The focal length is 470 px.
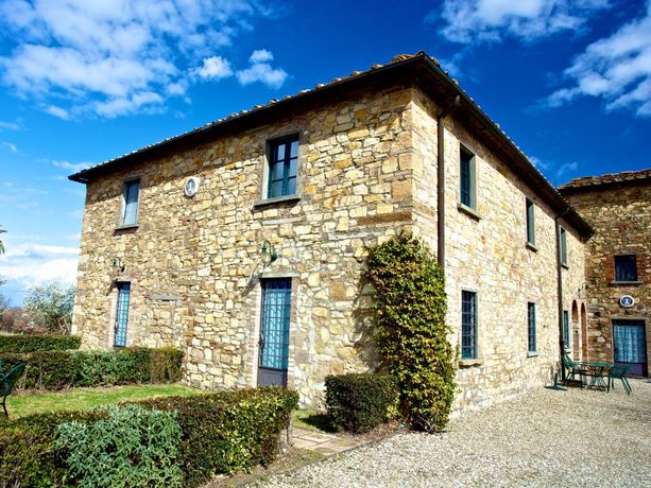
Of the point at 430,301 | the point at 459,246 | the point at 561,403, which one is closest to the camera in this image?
the point at 430,301

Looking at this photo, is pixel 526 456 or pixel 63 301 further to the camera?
pixel 63 301

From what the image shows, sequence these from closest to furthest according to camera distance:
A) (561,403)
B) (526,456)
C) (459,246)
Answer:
(526,456) < (459,246) < (561,403)

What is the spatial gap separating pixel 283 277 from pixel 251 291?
34.3 inches

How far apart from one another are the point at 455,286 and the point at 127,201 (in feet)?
30.0

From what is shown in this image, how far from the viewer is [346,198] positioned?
8.44 metres

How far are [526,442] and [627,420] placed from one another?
3.53 meters

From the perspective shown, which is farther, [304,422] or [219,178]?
[219,178]

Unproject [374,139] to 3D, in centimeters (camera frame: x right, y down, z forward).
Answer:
(83, -182, 836)

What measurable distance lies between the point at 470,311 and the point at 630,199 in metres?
12.9

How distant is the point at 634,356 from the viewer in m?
18.2

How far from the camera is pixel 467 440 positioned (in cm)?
700

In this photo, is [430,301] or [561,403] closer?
[430,301]

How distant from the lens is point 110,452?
3930 mm

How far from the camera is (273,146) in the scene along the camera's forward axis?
992 cm

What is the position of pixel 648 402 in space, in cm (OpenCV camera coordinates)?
(761, 377, 1202)

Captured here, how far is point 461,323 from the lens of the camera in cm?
890

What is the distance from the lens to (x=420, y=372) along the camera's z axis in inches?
287

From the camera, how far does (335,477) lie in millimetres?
4995

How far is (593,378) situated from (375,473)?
37.5 ft

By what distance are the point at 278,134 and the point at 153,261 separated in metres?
4.78

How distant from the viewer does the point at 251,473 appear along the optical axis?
4.96m

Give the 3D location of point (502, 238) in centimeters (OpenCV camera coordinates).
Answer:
(401, -14, 1123)
